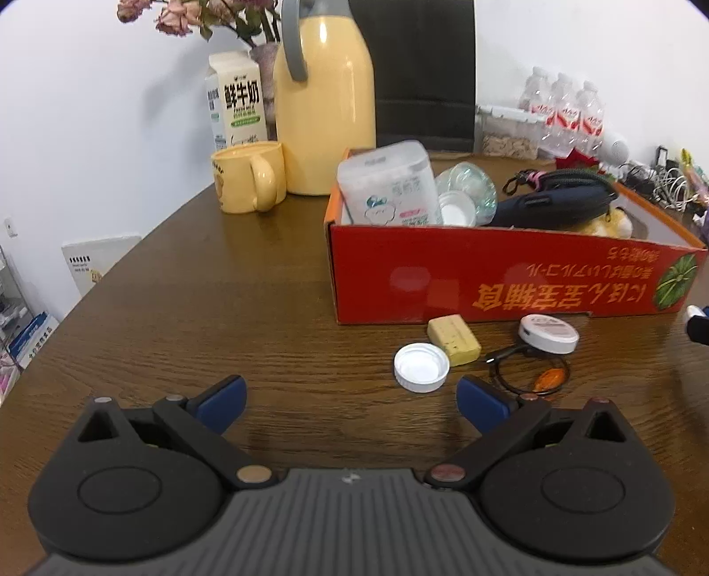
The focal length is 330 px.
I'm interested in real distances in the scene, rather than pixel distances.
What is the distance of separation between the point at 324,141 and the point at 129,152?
2.025 ft

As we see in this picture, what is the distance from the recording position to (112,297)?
262mm

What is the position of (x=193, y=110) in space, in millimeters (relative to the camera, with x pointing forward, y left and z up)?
(593, 353, 413)

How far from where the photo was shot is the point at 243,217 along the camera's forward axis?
388 mm

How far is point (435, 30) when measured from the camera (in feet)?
1.29

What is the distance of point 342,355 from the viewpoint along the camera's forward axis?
0.20 m

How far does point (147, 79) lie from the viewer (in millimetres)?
540

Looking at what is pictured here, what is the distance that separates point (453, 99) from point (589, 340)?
1.463ft

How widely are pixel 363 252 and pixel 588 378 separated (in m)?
0.16

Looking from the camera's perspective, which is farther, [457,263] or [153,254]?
[153,254]

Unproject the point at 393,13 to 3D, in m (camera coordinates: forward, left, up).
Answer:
(0.390, -0.068, 0.462)

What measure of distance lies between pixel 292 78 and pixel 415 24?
0.26m

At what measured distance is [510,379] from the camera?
0.558ft

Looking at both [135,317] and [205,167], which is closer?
[135,317]

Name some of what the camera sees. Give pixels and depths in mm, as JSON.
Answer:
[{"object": "yellow mug", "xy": [248, 177], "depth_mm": 368}, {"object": "milk carton", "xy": [236, 103], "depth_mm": 432}]

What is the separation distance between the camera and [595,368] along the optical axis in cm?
16.8

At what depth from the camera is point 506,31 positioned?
0.45 m

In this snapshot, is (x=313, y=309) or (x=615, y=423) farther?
(x=313, y=309)
